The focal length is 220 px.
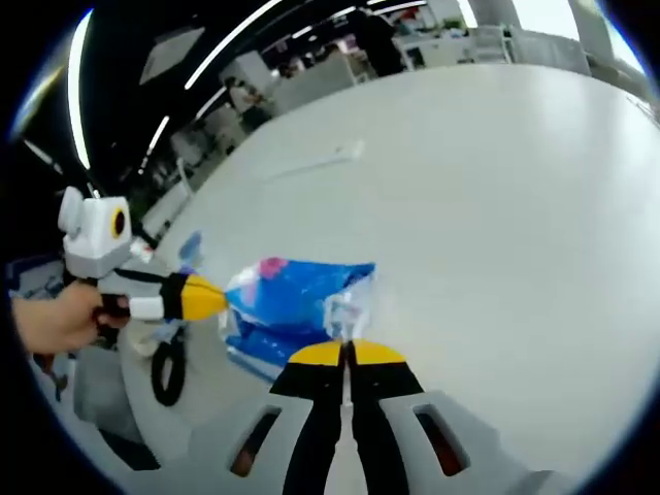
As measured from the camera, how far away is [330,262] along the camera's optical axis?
0.193 m

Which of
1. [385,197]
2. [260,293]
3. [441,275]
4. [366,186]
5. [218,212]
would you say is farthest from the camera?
[218,212]

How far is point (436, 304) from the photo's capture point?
0.424 ft

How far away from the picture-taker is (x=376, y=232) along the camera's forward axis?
0.191 m

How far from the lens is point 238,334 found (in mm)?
167

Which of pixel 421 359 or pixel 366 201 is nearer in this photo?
pixel 421 359

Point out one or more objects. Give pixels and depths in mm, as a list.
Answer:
- power strip (315, 163): 339 mm
- table (495, 206): 150 mm
- blue pack (294, 294): 168 mm

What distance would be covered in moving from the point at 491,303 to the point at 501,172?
0.448ft

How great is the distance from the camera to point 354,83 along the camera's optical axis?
77.7 centimetres

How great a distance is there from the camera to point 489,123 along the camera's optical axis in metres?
0.223

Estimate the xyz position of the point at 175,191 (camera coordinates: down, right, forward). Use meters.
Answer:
(-0.482, -1.610, 1.625)

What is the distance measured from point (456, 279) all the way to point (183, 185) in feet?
7.516

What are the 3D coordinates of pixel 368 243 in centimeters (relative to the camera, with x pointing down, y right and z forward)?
(0.2, 2.3, 18.8)

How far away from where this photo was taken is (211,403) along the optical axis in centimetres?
14.0

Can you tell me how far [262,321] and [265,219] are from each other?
176mm

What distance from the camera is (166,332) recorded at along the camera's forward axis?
0.228 metres

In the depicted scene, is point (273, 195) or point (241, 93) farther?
point (241, 93)

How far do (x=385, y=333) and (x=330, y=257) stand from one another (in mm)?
88
